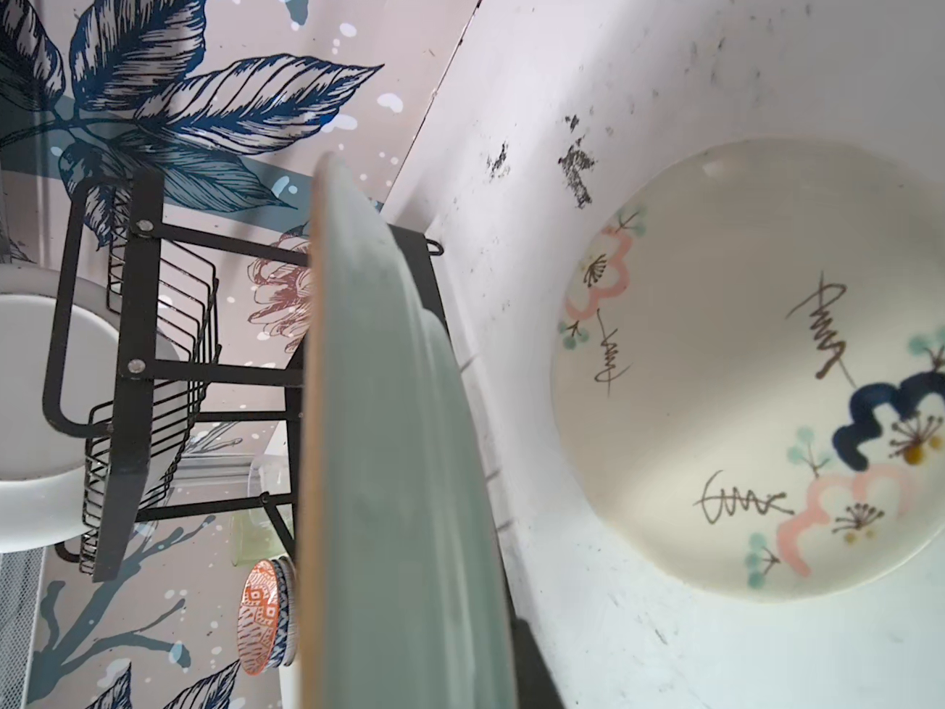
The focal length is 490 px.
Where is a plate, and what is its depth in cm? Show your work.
Location: (784, 324)
Endpoints: (781, 139), (781, 598)
Apparent span = 598 - 139 = 459 px
Actual span ~ 19.2 cm
Depth = focal length * actual span / apparent span = 490 * 19.2 / 459 = 20.5 cm
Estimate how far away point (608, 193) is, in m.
0.312
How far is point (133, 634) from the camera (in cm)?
77.4
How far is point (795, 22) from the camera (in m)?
0.229
